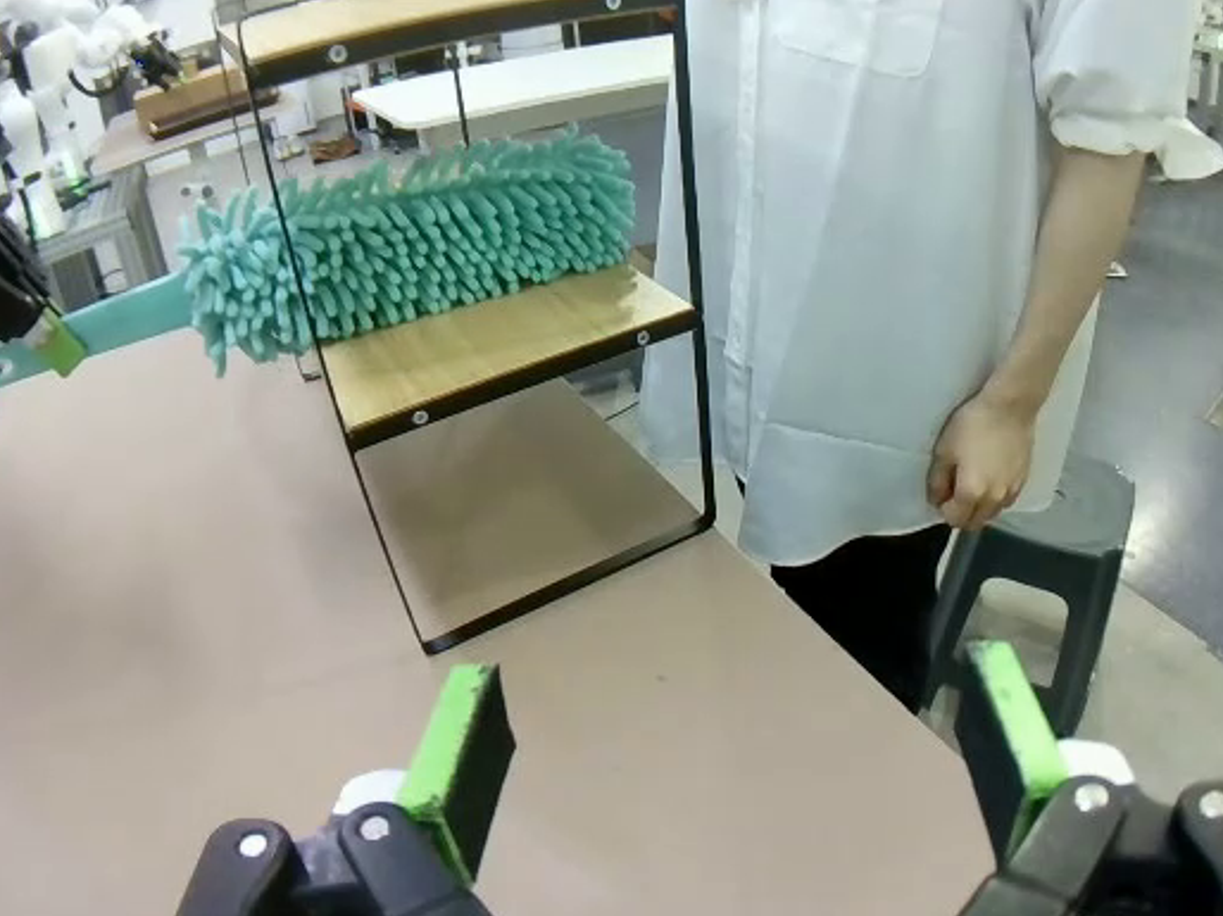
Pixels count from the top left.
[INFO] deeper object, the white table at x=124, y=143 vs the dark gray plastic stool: white table
